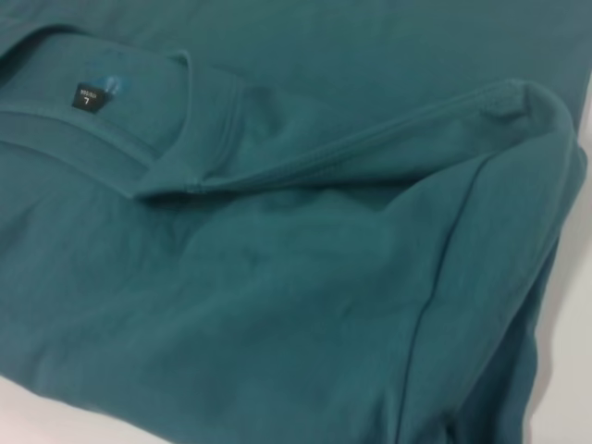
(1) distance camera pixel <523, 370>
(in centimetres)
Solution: 21.4 cm, roughly.
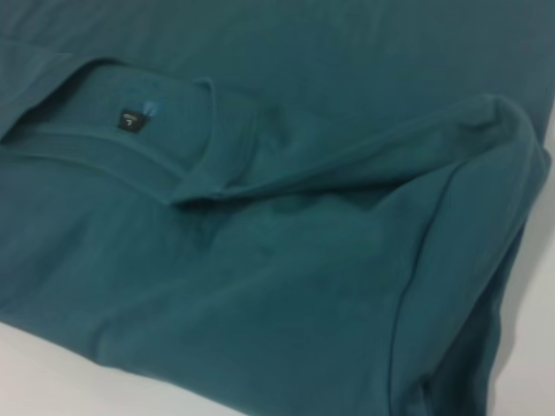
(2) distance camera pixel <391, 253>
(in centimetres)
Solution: 25.6 cm, roughly.
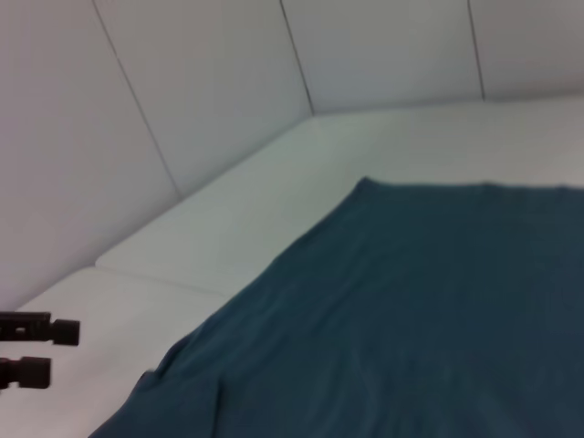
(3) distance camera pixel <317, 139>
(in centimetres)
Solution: 103.7 cm, roughly.
